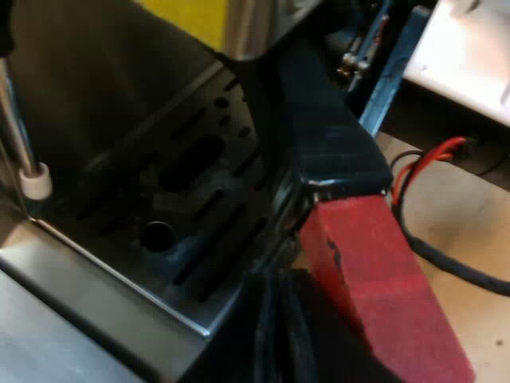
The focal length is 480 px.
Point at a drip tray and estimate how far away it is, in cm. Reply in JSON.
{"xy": [172, 215], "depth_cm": 26.7}
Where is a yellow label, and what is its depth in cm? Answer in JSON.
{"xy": [201, 17], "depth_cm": 8.9}
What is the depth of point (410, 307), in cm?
9.5
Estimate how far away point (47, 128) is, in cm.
22.1
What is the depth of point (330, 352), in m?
0.08
